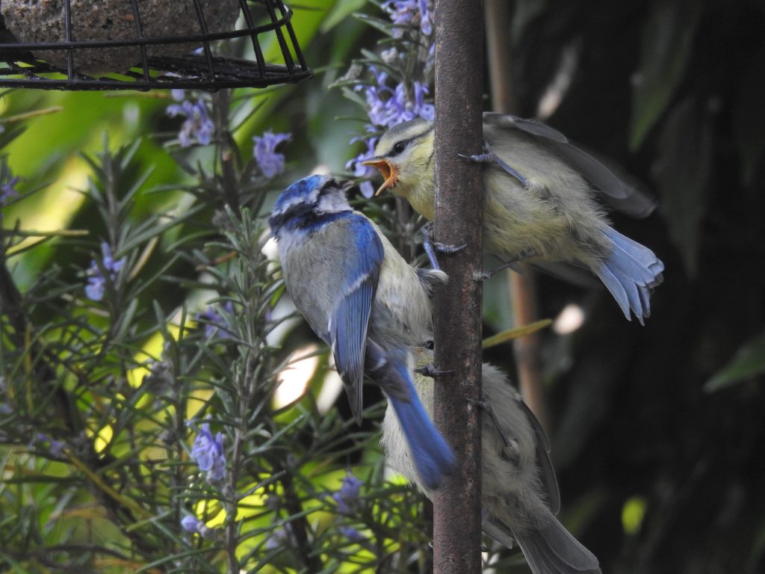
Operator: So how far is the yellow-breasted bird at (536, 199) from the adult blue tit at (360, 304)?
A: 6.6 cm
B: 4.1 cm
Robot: A
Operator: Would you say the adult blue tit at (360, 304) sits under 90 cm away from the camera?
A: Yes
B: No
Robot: A
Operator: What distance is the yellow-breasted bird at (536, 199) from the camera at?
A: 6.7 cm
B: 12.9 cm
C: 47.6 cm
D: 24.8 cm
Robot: C
